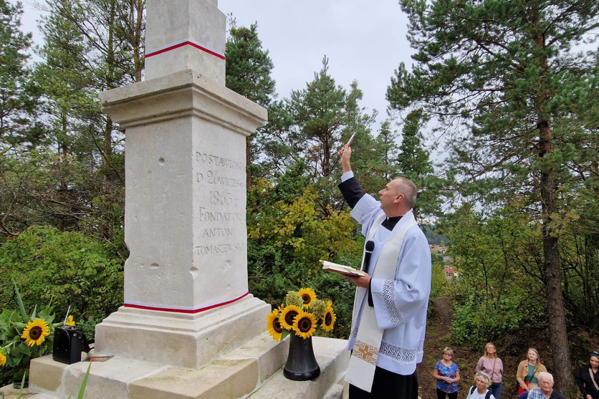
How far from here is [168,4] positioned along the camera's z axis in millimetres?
2745

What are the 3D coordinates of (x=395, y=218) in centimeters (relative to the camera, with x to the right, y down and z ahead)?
(63, 12, 243)

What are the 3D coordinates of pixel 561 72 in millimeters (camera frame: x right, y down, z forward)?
(4505, -2175, 6387)

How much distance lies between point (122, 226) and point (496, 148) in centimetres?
733

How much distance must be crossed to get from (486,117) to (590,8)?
243 centimetres

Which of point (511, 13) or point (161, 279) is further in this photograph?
point (511, 13)

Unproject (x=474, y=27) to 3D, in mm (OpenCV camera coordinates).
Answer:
(3310, -3240, 7040)

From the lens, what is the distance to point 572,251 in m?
9.18

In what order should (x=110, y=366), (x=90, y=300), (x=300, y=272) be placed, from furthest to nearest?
(x=300, y=272) → (x=90, y=300) → (x=110, y=366)

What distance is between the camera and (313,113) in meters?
14.9

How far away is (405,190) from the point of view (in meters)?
2.35

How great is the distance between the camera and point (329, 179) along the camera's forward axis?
13307mm

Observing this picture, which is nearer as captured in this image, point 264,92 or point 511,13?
point 511,13

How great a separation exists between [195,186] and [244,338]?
1.19 meters

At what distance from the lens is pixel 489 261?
8953 millimetres

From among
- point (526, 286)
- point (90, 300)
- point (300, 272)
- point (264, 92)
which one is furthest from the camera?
point (264, 92)

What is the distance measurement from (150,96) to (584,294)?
10.8 metres

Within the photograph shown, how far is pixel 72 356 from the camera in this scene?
7.66ft

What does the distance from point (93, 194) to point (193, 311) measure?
7.30m

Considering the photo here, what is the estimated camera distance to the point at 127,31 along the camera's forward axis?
10.7 meters

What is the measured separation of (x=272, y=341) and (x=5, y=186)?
676 cm

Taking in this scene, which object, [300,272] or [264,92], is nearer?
[300,272]

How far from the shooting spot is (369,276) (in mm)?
2208
